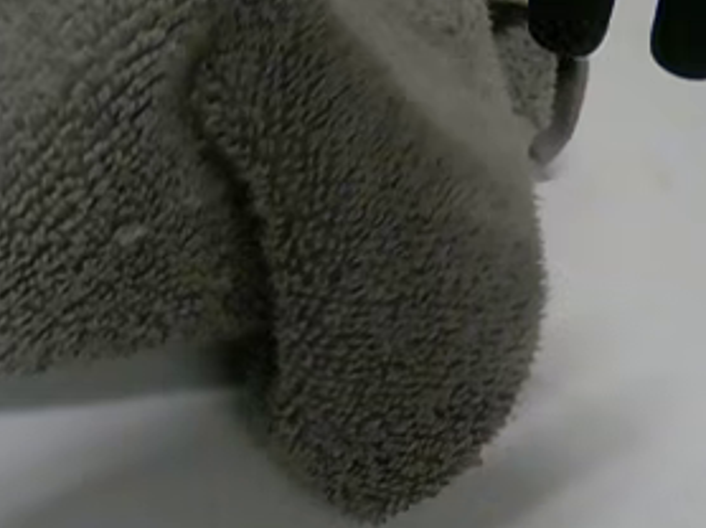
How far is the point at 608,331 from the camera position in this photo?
30.1 centimetres

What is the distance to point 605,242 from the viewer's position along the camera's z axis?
336 mm

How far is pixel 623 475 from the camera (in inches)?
10.26

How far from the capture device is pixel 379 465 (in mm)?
206

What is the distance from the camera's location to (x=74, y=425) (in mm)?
194

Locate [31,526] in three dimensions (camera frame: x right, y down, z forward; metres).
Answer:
(-0.057, 0.047, 0.176)

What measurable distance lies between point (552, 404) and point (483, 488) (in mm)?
43

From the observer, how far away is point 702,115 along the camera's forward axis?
0.45 m

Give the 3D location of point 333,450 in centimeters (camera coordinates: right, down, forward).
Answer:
(-0.4, 3.8, 20.4)

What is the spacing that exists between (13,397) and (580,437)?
0.476 ft

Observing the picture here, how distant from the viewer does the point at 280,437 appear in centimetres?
21.0

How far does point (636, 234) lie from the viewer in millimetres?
350

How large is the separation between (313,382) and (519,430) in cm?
7.9

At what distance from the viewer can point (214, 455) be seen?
0.20m

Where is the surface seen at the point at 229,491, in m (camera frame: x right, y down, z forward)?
(-0.025, 0.046, 0.200)
